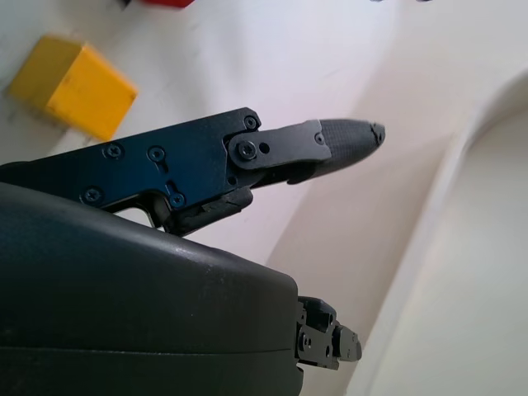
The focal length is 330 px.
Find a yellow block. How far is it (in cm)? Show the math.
Position in the image: (73, 87)
Edge pixels: (55, 121), (96, 51)
Span in the image = sqrt((96 - 55)^2 + (121 - 51)^2) = 81 px
Physical span ≈ 5.1 cm
Depth = focal length * physical span / span in the image = 330 * 5.1 / 81 = 20.8 cm
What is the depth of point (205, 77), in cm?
35.1
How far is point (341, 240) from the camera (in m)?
0.760
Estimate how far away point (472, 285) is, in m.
0.697
